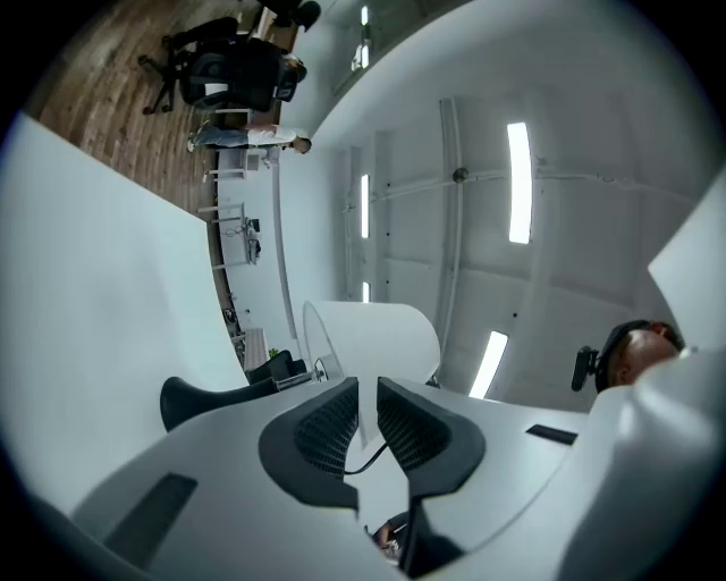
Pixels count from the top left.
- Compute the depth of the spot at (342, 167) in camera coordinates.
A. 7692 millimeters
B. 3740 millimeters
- B
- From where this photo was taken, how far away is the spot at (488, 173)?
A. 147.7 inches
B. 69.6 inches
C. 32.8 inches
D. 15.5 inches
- B
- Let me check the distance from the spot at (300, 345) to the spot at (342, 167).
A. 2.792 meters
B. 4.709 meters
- B
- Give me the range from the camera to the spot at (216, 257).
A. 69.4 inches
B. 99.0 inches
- B
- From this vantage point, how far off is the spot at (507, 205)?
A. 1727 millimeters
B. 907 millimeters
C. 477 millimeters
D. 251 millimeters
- A
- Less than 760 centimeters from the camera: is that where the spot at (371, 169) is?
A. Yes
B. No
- A
